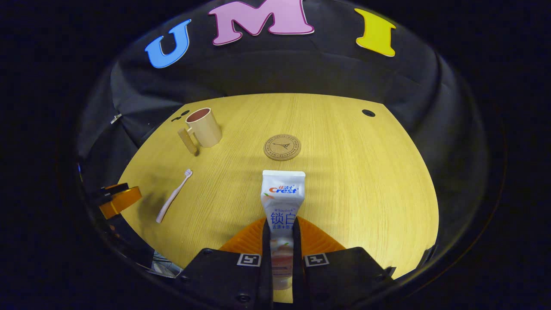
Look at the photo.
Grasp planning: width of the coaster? 9.2 cm
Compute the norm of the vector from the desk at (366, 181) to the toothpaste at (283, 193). 24.0 cm
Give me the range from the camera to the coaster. 34.8 cm
